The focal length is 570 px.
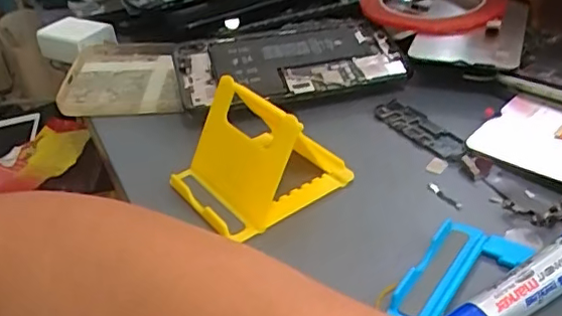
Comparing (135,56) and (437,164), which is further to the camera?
(135,56)

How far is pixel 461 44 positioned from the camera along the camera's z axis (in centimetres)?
39.5

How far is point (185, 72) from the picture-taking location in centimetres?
38.5

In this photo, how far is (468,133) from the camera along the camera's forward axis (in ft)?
1.10

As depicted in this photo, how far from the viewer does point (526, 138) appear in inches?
12.46

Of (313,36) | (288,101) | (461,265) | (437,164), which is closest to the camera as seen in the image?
(461,265)

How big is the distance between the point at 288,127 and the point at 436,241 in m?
0.09

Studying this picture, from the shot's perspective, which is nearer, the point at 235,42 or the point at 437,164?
the point at 437,164

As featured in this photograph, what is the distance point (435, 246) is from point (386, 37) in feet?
0.64

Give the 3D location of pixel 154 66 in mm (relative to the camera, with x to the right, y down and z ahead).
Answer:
(-95, -68, 429)

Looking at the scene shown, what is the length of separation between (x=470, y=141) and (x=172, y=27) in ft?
0.73

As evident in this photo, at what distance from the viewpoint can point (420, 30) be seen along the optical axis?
0.41 meters

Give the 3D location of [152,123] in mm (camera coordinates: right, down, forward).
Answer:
(-92, -25, 411)

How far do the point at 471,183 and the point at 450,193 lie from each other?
1.3 cm

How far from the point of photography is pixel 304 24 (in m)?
0.43

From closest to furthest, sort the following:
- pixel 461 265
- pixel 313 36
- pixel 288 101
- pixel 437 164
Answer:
pixel 461 265
pixel 437 164
pixel 288 101
pixel 313 36

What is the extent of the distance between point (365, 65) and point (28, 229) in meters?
0.24

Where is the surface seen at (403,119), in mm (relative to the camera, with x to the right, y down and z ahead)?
(76, -24, 355)

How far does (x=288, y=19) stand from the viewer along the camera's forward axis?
0.44 m

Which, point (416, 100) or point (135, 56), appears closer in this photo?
point (416, 100)

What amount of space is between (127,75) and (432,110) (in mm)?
229

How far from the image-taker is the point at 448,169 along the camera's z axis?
31.6 centimetres

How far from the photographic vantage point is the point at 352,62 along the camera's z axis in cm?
38.8
